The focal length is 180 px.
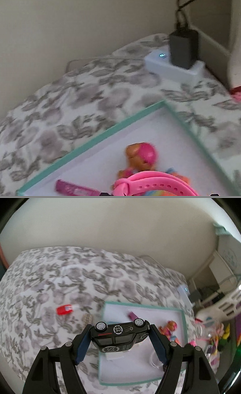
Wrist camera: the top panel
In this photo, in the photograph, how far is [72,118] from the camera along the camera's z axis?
35.9cm

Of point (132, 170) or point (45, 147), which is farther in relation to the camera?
point (45, 147)

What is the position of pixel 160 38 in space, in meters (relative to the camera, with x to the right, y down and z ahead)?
(0.099, -0.165, 0.469)

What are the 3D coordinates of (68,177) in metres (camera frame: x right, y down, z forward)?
(-0.090, 0.121, 0.268)

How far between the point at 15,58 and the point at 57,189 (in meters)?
0.383

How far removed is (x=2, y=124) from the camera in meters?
0.457

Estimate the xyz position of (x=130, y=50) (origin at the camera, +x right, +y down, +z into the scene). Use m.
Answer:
(0.021, -0.125, 0.465)

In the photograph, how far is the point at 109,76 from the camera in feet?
1.347

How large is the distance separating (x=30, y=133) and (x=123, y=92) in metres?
0.229

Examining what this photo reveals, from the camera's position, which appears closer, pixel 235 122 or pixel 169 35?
pixel 235 122

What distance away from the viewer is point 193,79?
0.313m

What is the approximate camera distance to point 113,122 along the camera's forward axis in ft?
1.040

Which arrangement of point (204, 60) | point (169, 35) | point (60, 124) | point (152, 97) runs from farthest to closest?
point (204, 60)
point (60, 124)
point (152, 97)
point (169, 35)

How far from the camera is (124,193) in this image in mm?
104

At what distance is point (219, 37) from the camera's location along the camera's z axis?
1.297 feet

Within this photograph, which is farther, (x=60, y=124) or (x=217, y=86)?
(x=60, y=124)

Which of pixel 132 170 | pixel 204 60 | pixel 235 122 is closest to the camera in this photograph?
pixel 132 170

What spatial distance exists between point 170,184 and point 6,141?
443mm

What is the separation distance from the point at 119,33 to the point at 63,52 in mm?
160

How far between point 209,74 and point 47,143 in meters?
0.349

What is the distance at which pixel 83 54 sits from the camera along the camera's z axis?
1.659ft

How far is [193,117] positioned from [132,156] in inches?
4.90

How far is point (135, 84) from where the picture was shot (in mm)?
368
